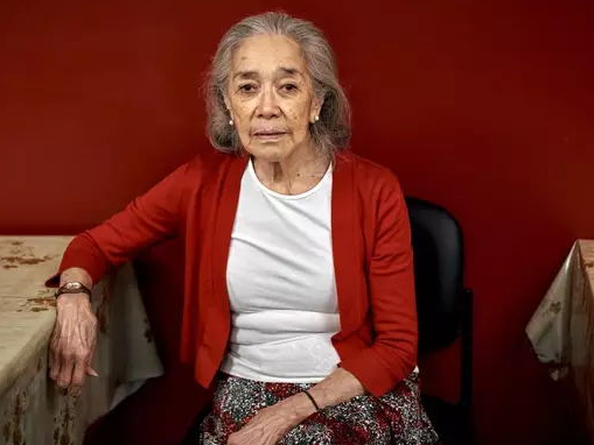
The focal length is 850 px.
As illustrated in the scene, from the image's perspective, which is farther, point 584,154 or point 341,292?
point 584,154

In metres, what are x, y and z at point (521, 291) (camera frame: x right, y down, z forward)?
(0.60, 0.18, 2.27)

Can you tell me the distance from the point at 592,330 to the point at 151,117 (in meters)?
1.18

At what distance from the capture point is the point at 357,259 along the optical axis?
178cm

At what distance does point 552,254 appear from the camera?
2.22m

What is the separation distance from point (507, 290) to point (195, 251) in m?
0.89

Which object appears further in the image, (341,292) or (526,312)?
(526,312)

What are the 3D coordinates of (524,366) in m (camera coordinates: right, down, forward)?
(0.63, 0.40, 2.35)

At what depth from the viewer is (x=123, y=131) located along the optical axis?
7.17 feet

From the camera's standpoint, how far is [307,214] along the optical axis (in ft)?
5.96

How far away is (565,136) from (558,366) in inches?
23.0

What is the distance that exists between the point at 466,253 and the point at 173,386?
908 mm

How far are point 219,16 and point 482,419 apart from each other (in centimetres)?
133

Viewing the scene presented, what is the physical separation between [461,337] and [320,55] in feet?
2.89

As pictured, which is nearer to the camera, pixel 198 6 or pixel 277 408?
pixel 277 408

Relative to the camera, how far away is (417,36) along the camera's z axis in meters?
2.08

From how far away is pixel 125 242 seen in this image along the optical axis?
1.91 metres

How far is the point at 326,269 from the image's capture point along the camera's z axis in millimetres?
1796

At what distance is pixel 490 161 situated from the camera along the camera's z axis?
84.9 inches

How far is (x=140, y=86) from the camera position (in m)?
2.15

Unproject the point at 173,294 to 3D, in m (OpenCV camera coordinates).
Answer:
(-0.34, 0.20, 2.32)
